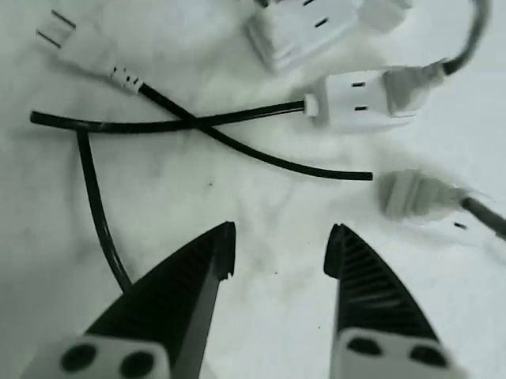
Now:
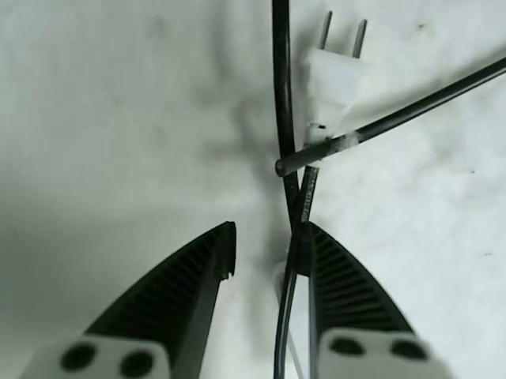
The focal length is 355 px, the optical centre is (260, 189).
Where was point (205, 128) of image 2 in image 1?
[79, 295]
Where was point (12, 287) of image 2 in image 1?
out of view
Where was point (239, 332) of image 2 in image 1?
out of view
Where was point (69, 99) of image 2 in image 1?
out of view
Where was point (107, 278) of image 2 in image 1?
out of view
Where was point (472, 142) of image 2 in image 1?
[279, 247]
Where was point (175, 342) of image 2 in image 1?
on the gripper
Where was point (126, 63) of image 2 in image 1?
[11, 267]
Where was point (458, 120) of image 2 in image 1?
[263, 235]
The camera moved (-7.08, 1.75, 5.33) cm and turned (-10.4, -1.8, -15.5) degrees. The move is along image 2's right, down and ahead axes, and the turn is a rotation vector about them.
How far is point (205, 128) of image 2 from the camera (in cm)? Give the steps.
In image 1: (79, 295)
Lens distortion: small
With the camera's turn undone = (79, 295) rotated by (10.4, 1.8, 15.5) degrees = (85, 179)
Parallax in x = 85 − 205 = -120 px
Pixels from centre = 85 − 260 = -175 px
Depth = (focal length × move right − pixels from centre × move ahead) / parallax = (355 × (-7.08) − (-175) × 5.33) / (-120) = (-2513.4 − (-932.75)) / (-120) = -1580.65 / (-120) = 13.2 cm
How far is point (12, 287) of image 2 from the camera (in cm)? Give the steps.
In image 1: out of view, so can't triangulate
Depth by eye ≈ 13.8 cm
